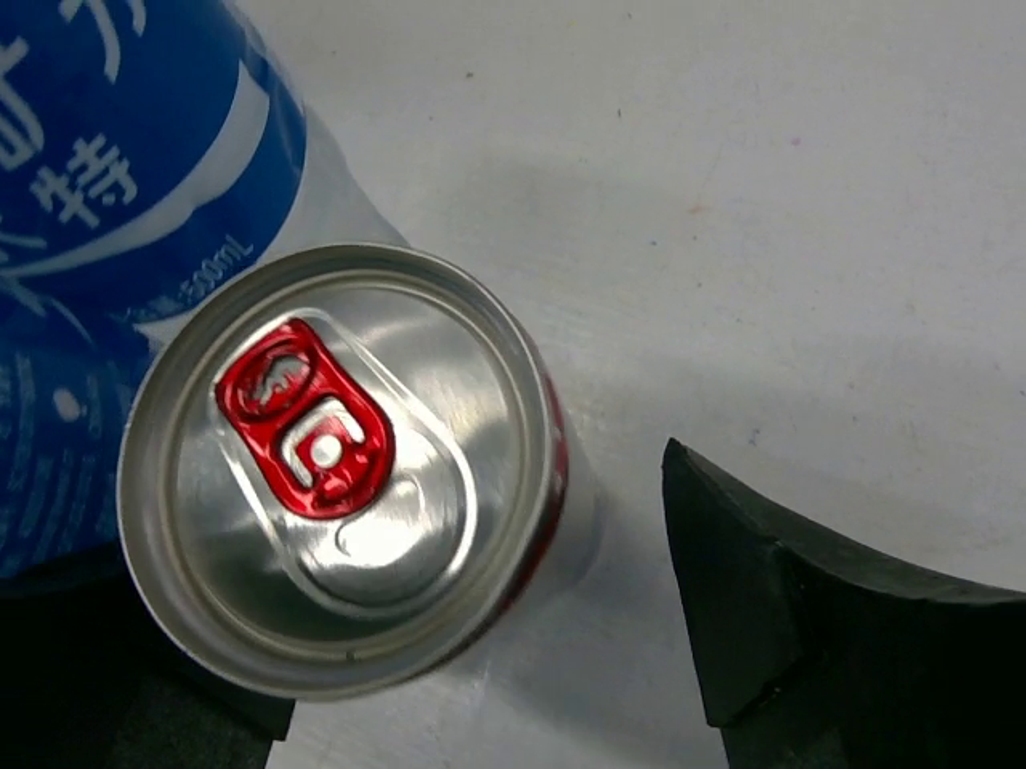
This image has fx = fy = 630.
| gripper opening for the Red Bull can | 0.052 m. |
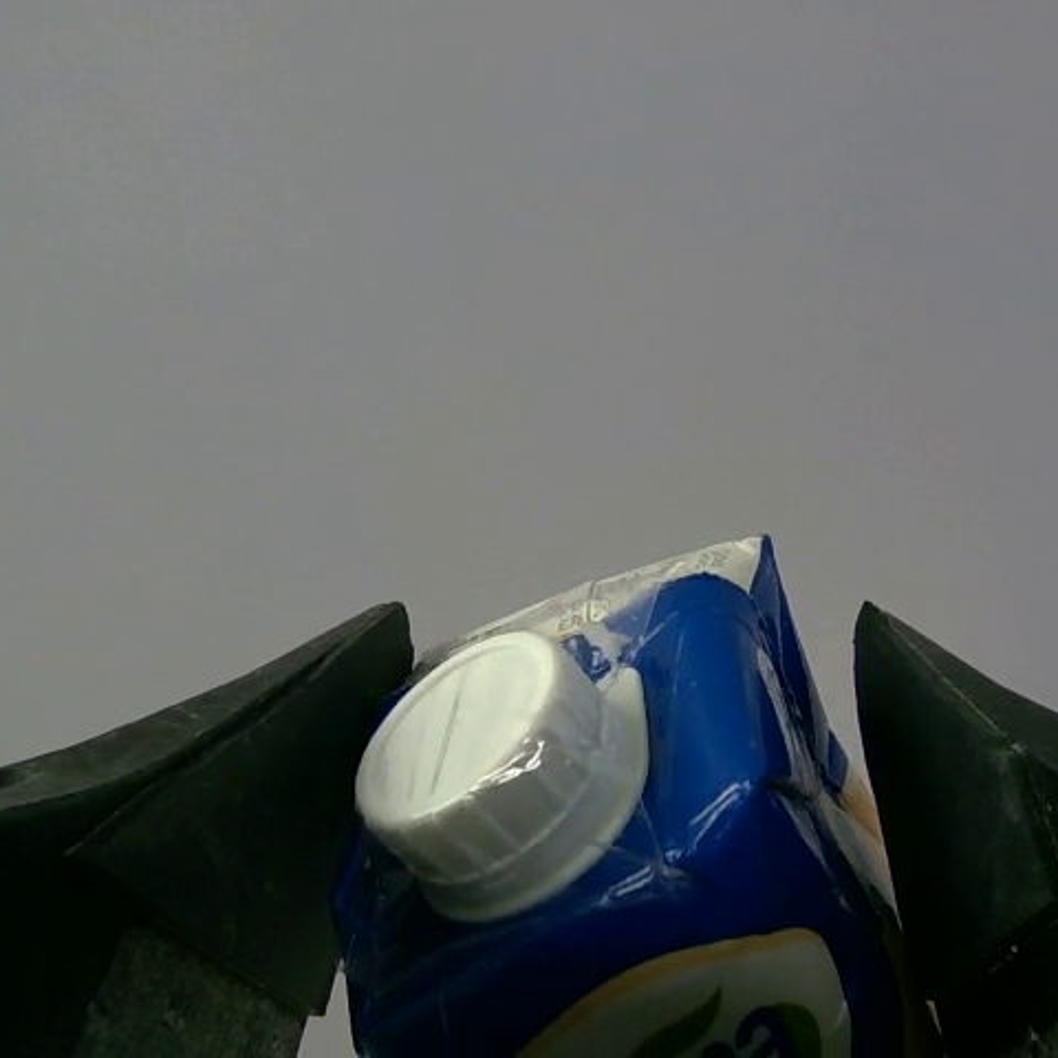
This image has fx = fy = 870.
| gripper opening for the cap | 0.035 m. |
